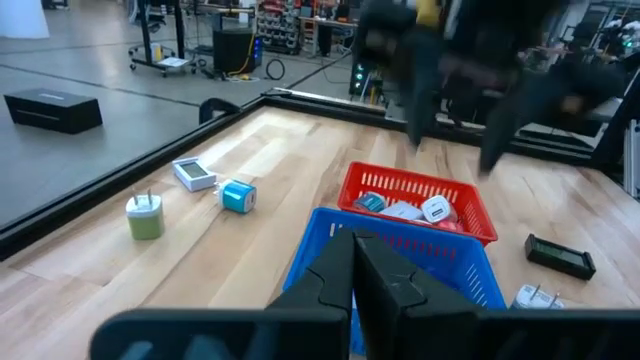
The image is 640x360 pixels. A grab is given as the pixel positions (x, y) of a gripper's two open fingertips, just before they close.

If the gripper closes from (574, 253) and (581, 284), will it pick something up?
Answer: Yes

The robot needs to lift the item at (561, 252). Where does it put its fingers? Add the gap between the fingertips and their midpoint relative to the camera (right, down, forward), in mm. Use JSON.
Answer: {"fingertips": [[514, 244], [601, 283]], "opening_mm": 86, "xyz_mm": [262, 90, 362]}

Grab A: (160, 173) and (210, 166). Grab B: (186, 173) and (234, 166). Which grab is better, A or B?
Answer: A

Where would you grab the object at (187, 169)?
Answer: [[162, 181], [213, 165]]

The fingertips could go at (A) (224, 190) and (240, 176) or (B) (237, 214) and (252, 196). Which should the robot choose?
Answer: B

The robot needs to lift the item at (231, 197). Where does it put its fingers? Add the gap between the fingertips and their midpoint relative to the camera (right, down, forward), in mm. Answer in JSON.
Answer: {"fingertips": [[204, 203], [269, 202]], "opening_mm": 75, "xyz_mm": [-101, 23, 384]}

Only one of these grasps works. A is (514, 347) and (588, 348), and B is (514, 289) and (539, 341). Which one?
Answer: B

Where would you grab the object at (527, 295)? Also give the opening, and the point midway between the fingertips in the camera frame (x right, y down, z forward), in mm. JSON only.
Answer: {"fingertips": [[507, 289], [541, 339]], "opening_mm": 50, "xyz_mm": [169, 110, 271]}

